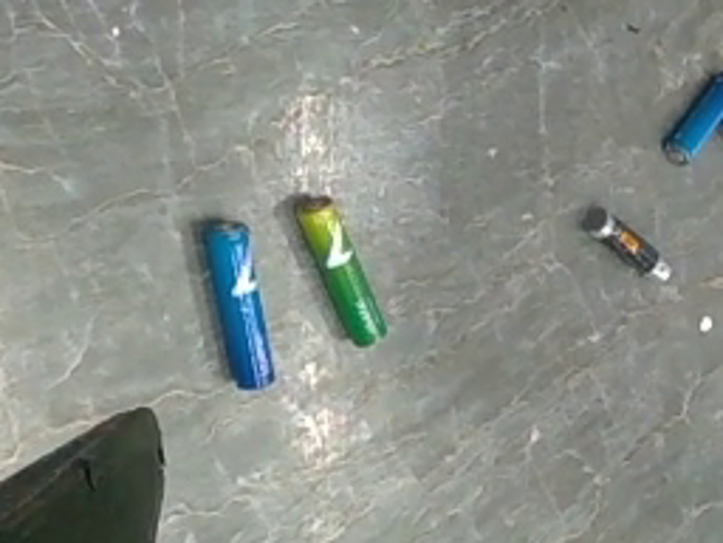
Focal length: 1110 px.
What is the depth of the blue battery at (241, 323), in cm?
28.6
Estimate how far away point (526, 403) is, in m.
0.366
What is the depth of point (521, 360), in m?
0.361
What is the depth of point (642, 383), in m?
0.407
